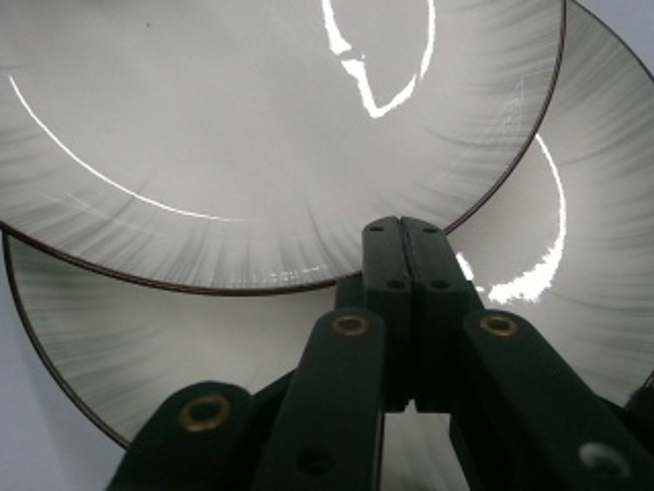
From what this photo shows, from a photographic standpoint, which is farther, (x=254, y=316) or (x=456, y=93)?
(x=456, y=93)

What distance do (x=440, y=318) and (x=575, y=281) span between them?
5.7 centimetres

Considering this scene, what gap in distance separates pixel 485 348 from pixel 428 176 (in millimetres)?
82

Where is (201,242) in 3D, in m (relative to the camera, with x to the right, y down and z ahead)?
(-0.034, -0.001, 0.125)

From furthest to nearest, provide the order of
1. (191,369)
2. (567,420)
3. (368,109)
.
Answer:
(368,109) → (191,369) → (567,420)

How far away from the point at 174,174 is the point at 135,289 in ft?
0.122

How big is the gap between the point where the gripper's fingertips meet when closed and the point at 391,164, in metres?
0.045

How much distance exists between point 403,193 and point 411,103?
3.9 centimetres

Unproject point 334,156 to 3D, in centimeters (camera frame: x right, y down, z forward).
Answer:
(0.3, -2.9, 14.5)

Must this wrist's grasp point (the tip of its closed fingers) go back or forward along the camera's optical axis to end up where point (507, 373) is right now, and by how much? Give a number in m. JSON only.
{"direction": "back", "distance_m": 0.054}

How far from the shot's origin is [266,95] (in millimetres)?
154

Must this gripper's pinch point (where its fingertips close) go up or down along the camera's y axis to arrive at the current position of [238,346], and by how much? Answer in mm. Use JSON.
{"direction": "down", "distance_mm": 19}

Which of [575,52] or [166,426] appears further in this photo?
[575,52]

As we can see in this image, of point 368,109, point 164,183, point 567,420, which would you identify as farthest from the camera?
point 368,109

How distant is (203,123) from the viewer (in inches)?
5.79

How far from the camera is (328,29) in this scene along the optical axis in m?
0.162

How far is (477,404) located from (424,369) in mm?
12

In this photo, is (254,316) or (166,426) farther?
(254,316)

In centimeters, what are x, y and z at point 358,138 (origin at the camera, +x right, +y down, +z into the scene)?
(1.1, -3.6, 14.9)

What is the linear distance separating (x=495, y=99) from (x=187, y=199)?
0.325 feet

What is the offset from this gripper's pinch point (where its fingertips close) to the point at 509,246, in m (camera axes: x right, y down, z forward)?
(0.036, -0.006, 0.017)

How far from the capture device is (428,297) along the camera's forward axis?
0.240ft

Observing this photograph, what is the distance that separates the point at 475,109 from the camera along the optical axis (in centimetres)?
14.0

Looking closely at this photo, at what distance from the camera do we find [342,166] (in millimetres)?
143

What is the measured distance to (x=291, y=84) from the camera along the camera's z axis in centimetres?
15.6

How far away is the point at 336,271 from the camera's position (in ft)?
0.400

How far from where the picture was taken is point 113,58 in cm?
14.2
